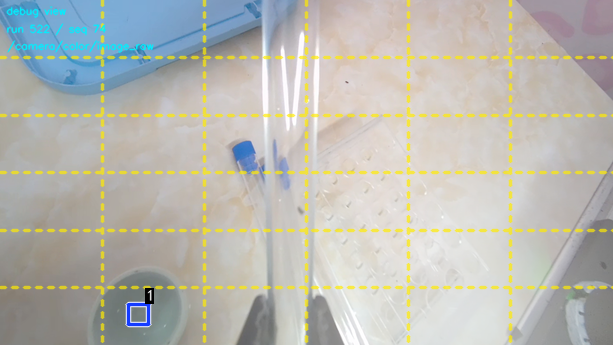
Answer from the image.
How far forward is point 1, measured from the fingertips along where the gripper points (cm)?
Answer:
Approximately 4.6cm
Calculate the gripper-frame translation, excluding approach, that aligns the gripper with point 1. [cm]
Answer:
8.3cm to the left / 6.5cm down
